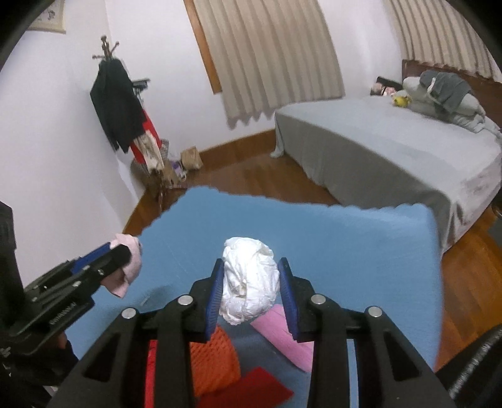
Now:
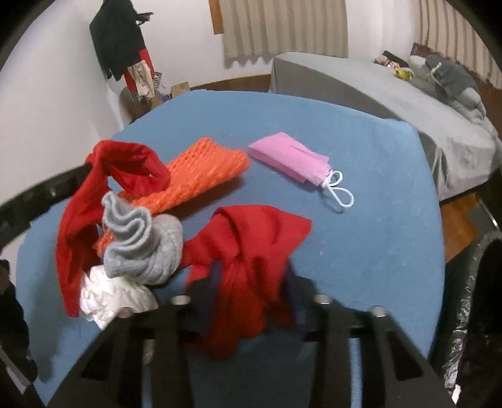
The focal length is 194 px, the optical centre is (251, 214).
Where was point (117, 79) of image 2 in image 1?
[124, 151]
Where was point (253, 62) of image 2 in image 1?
[256, 119]
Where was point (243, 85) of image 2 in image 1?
[250, 145]
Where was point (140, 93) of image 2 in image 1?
[149, 166]
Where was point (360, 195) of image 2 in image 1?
hidden
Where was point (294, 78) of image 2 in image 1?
[298, 135]
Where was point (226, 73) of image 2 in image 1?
[232, 134]
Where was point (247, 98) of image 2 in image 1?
[247, 216]
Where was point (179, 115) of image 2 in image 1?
[182, 240]
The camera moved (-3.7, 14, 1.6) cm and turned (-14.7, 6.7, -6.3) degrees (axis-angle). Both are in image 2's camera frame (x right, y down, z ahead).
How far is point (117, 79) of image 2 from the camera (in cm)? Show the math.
Match in image 1: (124, 151)
Lens distortion: too large to triangulate
Depth ≈ 93.8 cm
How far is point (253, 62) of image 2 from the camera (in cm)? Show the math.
Match in image 1: (256, 119)
Lens distortion: too large to triangulate
Depth ≈ 177.3 cm
